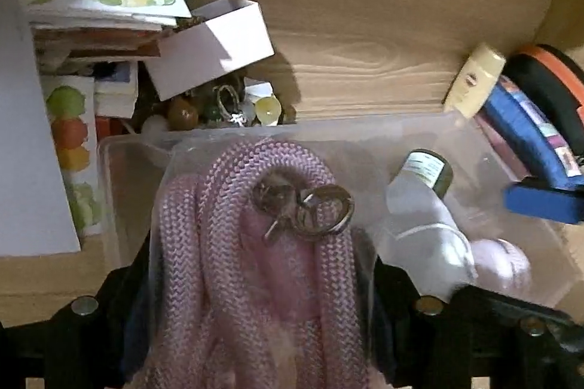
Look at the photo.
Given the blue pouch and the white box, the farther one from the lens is the blue pouch.
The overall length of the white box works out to 0.071m.
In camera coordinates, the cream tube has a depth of 0.353m.
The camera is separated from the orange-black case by 0.306m.
